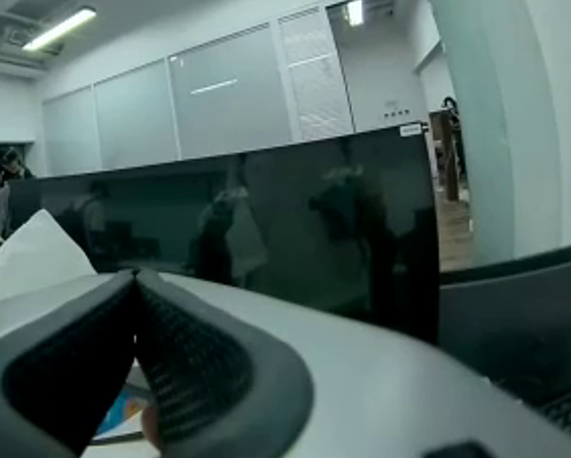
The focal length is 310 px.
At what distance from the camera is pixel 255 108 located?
105.30 inches

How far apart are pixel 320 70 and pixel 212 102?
103.0 cm

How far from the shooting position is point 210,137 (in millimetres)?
2817

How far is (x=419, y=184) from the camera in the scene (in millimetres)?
348

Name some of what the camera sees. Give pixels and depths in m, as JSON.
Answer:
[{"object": "tissue", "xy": [31, 259], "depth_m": 0.170}]

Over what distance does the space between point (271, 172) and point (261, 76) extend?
254.4 cm

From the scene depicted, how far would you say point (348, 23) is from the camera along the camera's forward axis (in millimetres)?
2497

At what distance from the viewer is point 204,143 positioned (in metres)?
2.845

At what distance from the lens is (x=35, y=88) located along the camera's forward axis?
2944 millimetres

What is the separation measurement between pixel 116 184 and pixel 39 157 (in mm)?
4197

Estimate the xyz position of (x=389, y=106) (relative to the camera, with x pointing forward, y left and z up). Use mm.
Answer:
(2718, -956, 982)

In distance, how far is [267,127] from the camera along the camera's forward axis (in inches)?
106.84

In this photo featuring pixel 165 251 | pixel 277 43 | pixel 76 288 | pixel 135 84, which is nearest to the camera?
pixel 76 288

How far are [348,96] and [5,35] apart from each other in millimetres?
3867

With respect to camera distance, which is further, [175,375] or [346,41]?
[346,41]

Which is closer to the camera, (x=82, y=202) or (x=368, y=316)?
(x=368, y=316)

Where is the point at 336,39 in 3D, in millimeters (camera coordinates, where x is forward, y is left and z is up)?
(2511, -563, 1571)

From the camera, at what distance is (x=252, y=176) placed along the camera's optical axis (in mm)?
378
